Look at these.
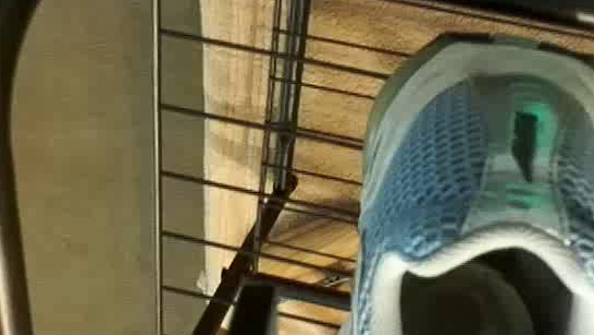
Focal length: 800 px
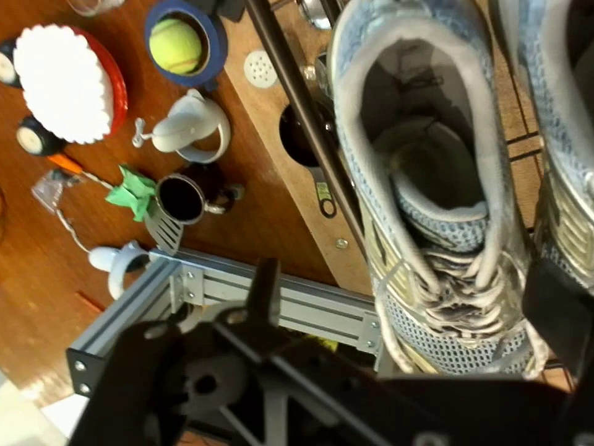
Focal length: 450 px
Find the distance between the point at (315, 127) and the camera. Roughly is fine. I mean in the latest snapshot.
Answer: ~29 centimeters
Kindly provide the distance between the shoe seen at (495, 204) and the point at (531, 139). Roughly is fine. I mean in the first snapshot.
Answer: ~2 centimeters
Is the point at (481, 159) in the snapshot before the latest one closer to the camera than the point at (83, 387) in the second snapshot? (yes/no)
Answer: Yes
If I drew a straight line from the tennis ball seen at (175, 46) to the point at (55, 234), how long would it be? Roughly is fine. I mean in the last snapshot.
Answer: ~47 centimeters
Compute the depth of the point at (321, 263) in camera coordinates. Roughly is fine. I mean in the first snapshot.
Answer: ~69 centimeters
